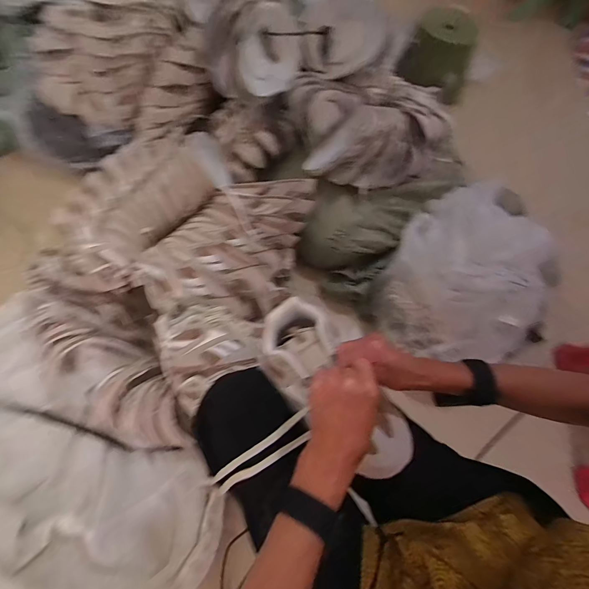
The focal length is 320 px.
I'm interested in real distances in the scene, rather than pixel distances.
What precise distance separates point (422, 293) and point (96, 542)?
2.795 ft

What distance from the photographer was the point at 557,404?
1.167ft

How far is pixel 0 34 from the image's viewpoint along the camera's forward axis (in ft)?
3.52

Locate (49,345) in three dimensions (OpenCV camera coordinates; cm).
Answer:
(-52.7, 11.0, 69.2)

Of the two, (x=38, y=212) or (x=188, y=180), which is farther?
(x=38, y=212)

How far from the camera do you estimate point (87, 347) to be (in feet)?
2.42

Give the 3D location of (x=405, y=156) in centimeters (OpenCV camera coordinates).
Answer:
(29.4, -36.5, 85.5)

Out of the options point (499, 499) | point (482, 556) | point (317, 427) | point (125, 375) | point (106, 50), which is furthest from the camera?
point (106, 50)

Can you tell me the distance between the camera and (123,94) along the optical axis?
911mm

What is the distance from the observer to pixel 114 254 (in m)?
0.65

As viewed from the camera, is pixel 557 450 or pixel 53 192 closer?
pixel 557 450

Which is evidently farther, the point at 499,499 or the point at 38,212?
the point at 38,212

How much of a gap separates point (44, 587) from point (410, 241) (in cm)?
98.9

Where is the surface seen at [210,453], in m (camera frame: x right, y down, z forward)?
(-0.107, 0.203, 0.412)

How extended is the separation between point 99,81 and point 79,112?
11.0 centimetres

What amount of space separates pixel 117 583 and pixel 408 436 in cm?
64.8

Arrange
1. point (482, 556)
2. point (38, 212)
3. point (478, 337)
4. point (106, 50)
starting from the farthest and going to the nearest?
1. point (38, 212)
2. point (106, 50)
3. point (478, 337)
4. point (482, 556)

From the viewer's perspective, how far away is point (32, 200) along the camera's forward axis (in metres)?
1.05

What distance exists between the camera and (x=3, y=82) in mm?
1056

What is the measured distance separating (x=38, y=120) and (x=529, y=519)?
1474 mm

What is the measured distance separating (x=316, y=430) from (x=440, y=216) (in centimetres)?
67.7

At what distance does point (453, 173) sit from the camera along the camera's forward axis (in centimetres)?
90.6

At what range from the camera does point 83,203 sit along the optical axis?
69.0 centimetres
